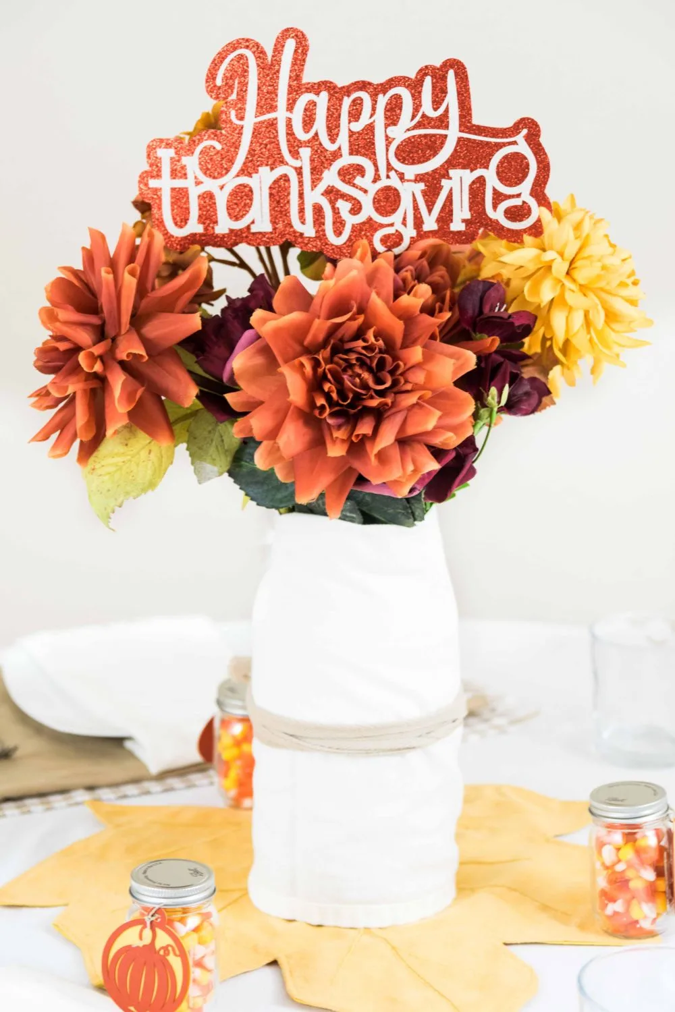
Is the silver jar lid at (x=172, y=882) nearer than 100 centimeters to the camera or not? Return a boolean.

True

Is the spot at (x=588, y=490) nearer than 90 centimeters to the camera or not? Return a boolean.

False

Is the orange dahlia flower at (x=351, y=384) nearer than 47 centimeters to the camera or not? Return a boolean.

False

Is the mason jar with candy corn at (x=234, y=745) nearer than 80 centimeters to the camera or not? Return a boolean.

False

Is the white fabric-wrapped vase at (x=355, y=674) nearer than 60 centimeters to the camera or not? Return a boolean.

False

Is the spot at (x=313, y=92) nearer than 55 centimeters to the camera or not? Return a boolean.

False

